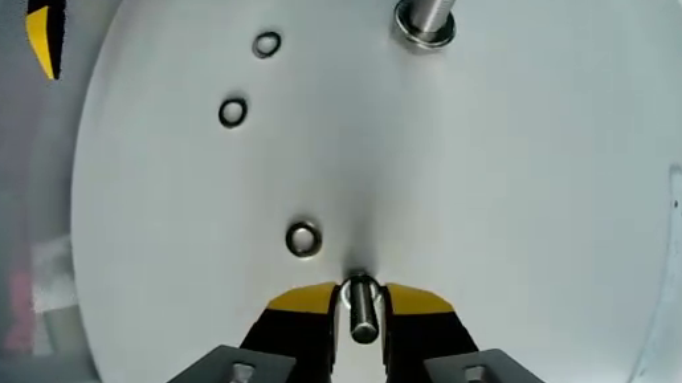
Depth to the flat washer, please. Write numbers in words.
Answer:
fourteen centimetres
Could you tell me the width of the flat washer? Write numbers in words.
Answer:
two centimetres
